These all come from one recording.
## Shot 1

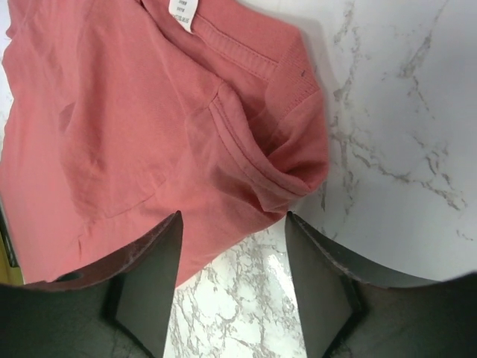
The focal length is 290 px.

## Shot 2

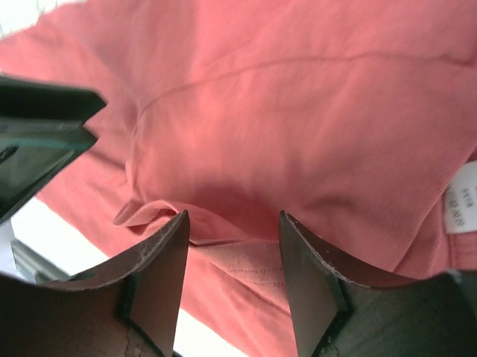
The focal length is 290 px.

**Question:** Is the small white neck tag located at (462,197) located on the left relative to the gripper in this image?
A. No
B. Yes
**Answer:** A. No

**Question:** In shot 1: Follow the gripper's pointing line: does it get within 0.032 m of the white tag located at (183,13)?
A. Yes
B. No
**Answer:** B. No

